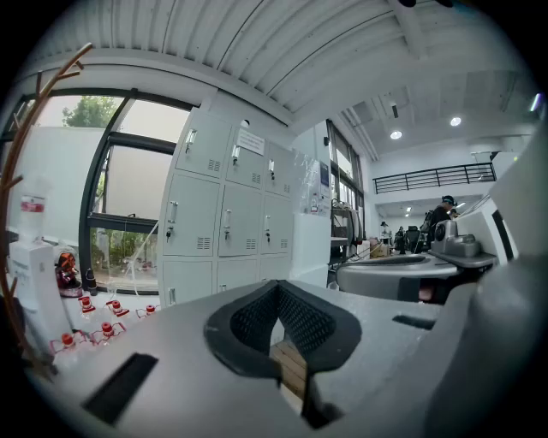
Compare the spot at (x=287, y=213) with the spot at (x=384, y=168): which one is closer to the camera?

the spot at (x=287, y=213)

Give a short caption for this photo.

Wrist-camera view of a bright indoor workspace

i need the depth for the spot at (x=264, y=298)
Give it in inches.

3.3 inches

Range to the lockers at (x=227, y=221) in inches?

28.9 inches

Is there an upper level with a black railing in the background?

Yes, on the right side.

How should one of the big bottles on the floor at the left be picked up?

By its red handle, keeping it upright

